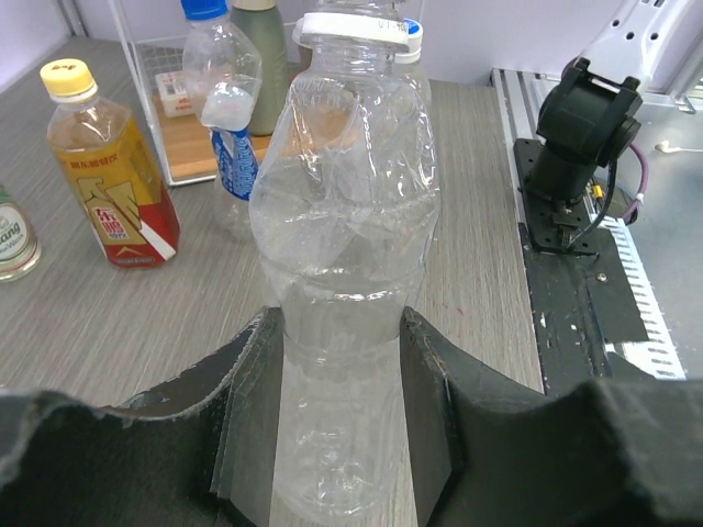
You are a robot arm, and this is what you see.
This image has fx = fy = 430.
To grasp the bottle @ (96, 139), what opening width is needed? No need to be exact.
The bottle @ (96, 139): about 6 centimetres.
From the camera's point of view, which is nearer: the blue label @ (237, 165) or the yellow cap?
the yellow cap
How long is the bottle @ (96, 139) at its longest point? No need to be exact.
18 centimetres or so.
Could you estimate how far the bottle @ (96, 139) is from the camera? No need to be exact.
I'd say 31 centimetres.
